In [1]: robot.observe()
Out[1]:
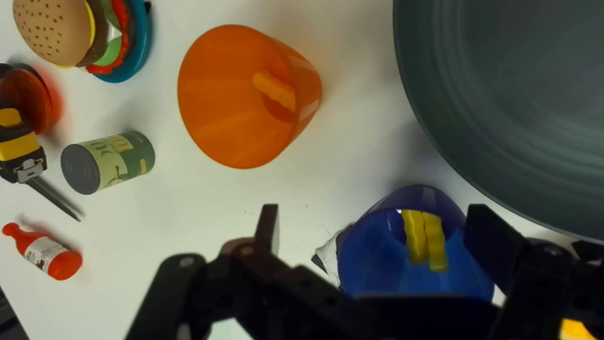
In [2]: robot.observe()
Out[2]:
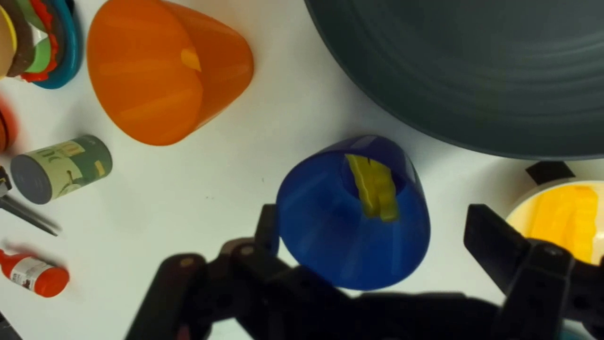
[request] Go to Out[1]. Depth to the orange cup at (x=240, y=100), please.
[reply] 25.1 cm or so.
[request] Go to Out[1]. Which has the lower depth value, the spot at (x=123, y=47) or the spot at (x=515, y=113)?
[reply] I'd say the spot at (x=515, y=113).
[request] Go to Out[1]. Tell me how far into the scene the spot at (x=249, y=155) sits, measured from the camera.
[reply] Around 21.6 cm.
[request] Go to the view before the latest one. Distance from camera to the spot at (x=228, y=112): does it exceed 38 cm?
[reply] no
